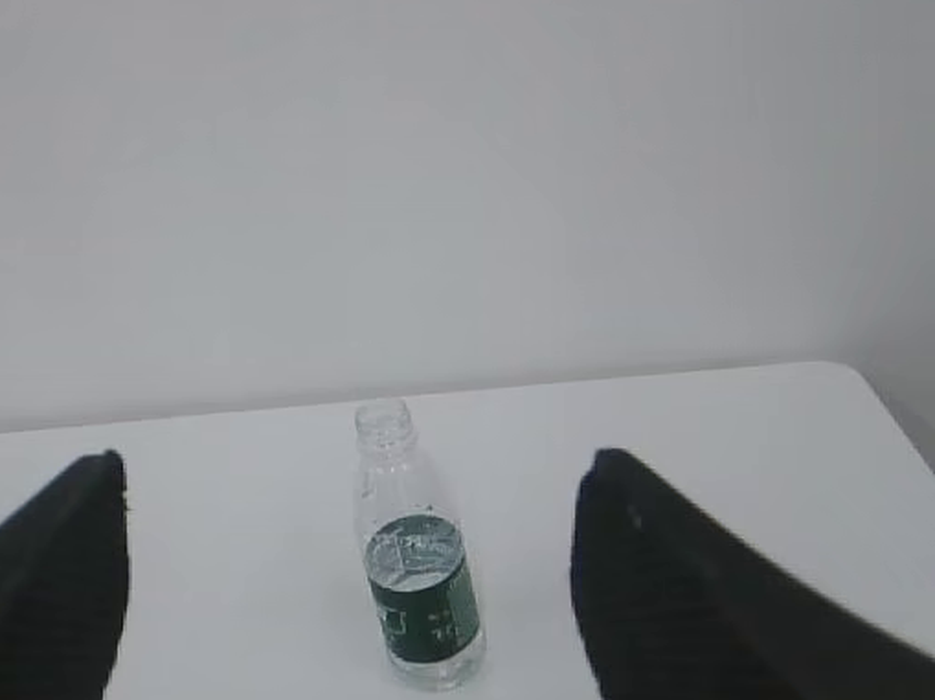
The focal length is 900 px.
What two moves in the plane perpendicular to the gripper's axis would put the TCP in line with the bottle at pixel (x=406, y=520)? right by 3.8 centimeters, down by 23.0 centimeters
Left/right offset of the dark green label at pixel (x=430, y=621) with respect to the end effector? right by 5.1 centimeters
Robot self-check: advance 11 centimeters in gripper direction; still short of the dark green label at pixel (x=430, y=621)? yes
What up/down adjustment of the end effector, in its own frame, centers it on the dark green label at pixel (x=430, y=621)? down by 28.9 centimeters
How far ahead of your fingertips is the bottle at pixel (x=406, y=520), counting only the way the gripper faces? about 27.9 centimeters
